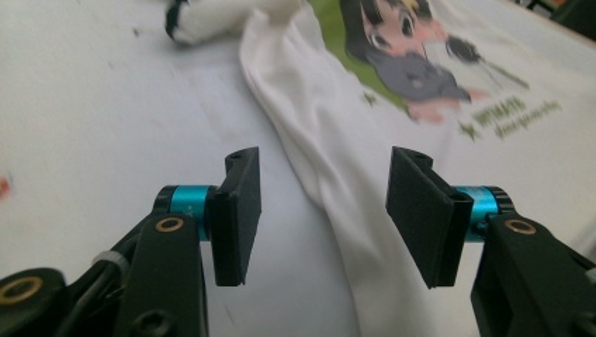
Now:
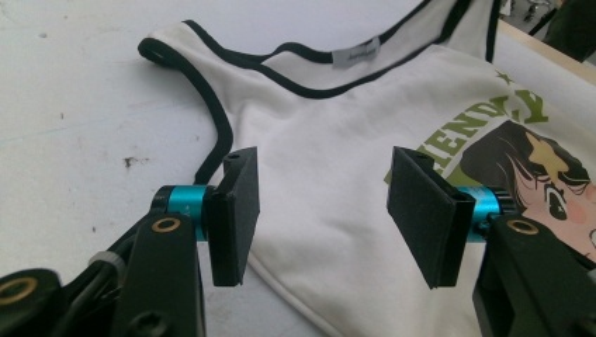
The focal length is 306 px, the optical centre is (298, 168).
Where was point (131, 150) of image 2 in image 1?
[138, 27]
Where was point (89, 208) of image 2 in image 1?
[106, 55]
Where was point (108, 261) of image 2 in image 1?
on the gripper
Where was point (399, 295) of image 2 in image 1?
[357, 124]
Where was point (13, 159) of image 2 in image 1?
[40, 22]
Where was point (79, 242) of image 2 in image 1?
[99, 72]
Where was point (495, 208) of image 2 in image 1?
on the gripper
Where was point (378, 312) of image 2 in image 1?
[339, 130]
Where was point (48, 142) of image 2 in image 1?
[68, 16]
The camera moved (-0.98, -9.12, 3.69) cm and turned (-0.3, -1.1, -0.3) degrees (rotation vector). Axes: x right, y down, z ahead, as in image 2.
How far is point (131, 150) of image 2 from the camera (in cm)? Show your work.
Match in image 1: (138, 27)
Lens distortion: small
Without the rotation = (138, 27) rotated by (0.3, 1.1, 0.3) degrees = (146, 26)
Shift in y = 26 − 150 = -124 px
Pixels from centre = 26 − 168 = -142 px
Depth = (focal length × move down − pixels from centre × move ahead) ÷ shift = (306 × (-9.12) − (-142) × 3.69) ÷ (-124) = (-2790.72 − (-523.98)) ÷ (-124) = -2266.74 ÷ (-124) = 18.3 cm
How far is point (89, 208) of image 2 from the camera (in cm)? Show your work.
Match in image 1: (106, 55)
Lens distortion: small
Without the rotation = (106, 55) rotated by (0.3, 1.1, 0.3) degrees = (114, 54)
Shift in y = 54 − 208 = -154 px
Pixels from centre = 54 − 168 = -114 px
Depth = (focal length × move down − pixels from centre × move ahead) ÷ shift = (306 × (-9.12) − (-114) × 3.69) ÷ (-154) = (-2790.72 − (-420.66)) ÷ (-154) = -2370.06 ÷ (-154) = 15.4 cm
